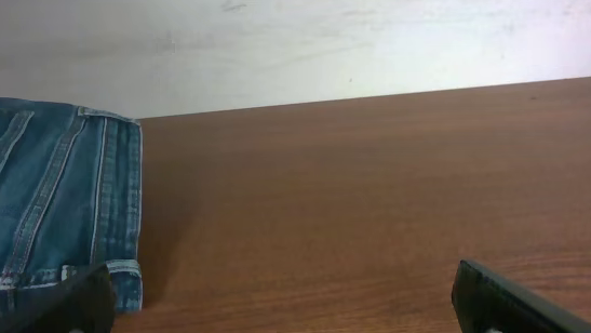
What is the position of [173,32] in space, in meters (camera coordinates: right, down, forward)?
(-0.196, -0.213, 0.548)

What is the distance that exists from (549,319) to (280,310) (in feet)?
0.806

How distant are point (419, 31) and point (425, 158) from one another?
0.805ft

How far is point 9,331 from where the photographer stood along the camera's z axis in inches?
2.38

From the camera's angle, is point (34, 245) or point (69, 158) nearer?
point (34, 245)

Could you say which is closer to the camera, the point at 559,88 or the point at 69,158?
the point at 69,158

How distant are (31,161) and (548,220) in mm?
472

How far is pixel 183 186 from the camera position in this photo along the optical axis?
438 mm

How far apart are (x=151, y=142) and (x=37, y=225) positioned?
307mm

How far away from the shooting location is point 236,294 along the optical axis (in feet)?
0.987

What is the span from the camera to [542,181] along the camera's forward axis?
402 millimetres

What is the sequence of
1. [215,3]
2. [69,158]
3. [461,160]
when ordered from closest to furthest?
[69,158], [461,160], [215,3]

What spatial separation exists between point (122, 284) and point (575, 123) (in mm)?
601

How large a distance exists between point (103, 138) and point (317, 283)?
0.795 feet

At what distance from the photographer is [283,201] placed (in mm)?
402

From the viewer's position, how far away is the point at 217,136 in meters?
0.541

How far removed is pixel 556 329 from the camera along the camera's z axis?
0.204 feet

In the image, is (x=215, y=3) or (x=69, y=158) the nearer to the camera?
(x=69, y=158)

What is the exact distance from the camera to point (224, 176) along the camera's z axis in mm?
449

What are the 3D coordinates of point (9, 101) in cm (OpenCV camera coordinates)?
(-28.4, -6.5, 33.5)

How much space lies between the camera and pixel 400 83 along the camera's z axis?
62.1 cm

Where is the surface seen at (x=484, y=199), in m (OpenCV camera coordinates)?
(0.203, 0.035, 0.382)

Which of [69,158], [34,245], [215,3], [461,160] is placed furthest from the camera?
[215,3]
